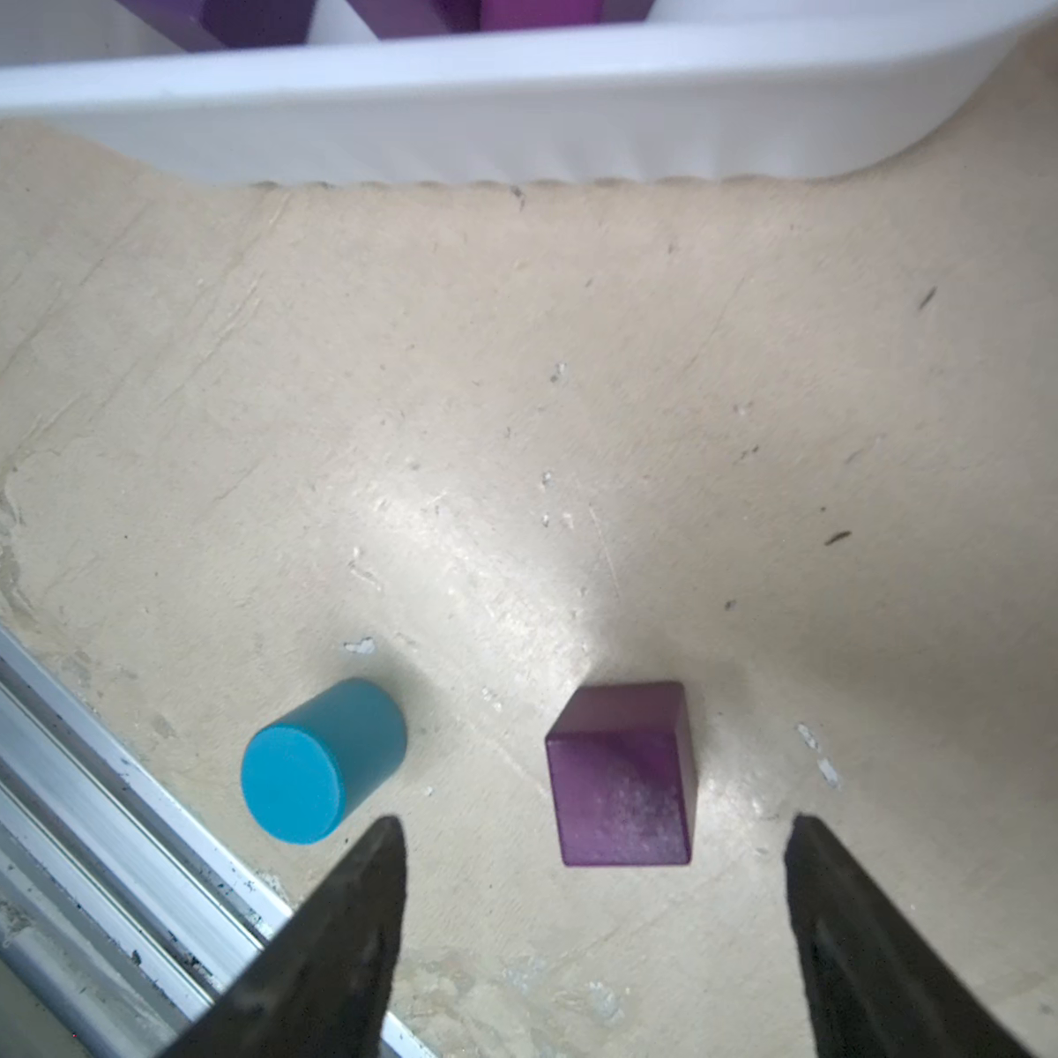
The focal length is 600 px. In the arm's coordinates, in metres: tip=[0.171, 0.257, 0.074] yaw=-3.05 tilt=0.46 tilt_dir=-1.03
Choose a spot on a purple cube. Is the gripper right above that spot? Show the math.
Purple cube: at (622, 758)
Where the gripper would land: (635, 764)
Error right in the picture ≈ -0.003 m
Error up in the picture ≈ 0.001 m
Picture right, in the arm's axes = (cos(yaw), sin(yaw)) = (cos(-3.05), sin(-3.05)) = (-0.996, -0.091)
Picture up, in the arm's axes = (-sin(yaw), cos(yaw)) = (0.091, -0.996)
Move = error right × picture right + error up × picture up = -0.003 × (-0.996, -0.091) + 0.001 × (0.091, -0.996) = (0.003, -0.001) m
Target = tip + move = (0.171, 0.257) + (0.003, -0.001) = (0.174, 0.256) m
Distance to move = √(0.003² + (-0.001)²) = 0.003 m
Lined up (within 0.02 m)? 0.003 < 0.02, so yes
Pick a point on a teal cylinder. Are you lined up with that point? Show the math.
Teal cylinder: at (316, 758)
Where the gripper would land: (635, 764)
Error right in the picture ≈ -0.079 m
Error up in the picture ≈ -0.007 m
Picture right, in the arm's axes = (cos(yaw), sin(yaw)) = (cos(-3.05), sin(-3.05)) = (-0.996, -0.091)
Picture up, in the arm's axes = (-sin(yaw), cos(yaw)) = (0.091, -0.996)
Move = error right × picture right + error up × picture up = -0.079 × (-0.996, -0.091) + (-0.007) × (0.091, -0.996) = (0.078, 0.014) m
Target = tip + move = (0.171, 0.257) + (0.078, 0.014) = (0.249, 0.271) m
Distance to move = √(0.078² + 0.014²) = 0.079 m
Lined up (within 0.02 m)? 0.079 ≥ 0.02, so no
